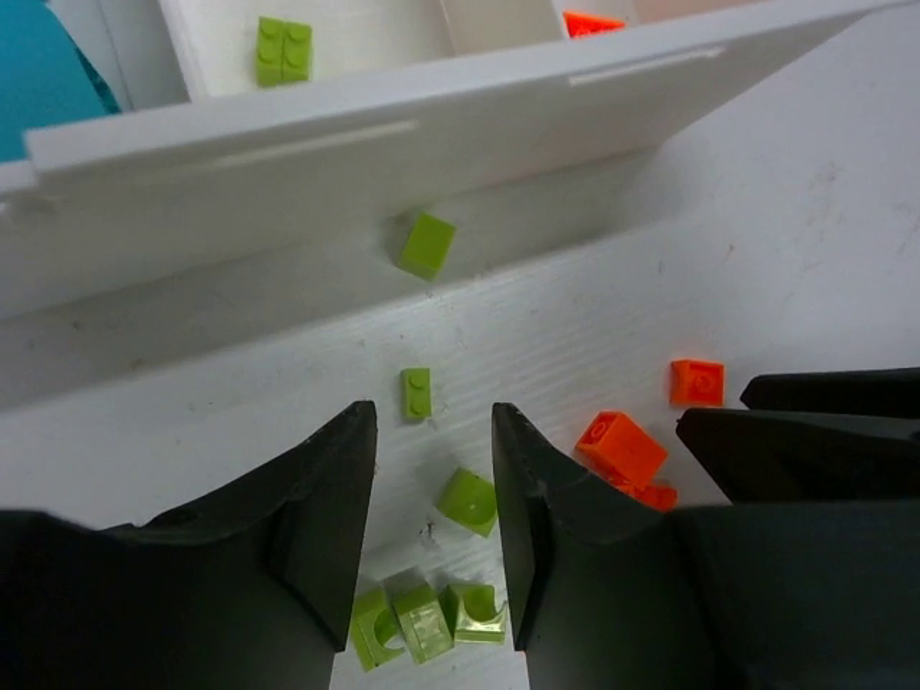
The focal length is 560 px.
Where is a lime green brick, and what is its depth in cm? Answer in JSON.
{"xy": [467, 604], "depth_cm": 17.0}
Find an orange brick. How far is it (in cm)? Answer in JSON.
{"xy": [614, 442], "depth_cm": 18.4}
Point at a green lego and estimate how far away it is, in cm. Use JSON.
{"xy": [423, 258], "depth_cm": 17.7}
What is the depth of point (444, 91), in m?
0.10
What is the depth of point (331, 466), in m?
0.10
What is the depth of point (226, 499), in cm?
8.3
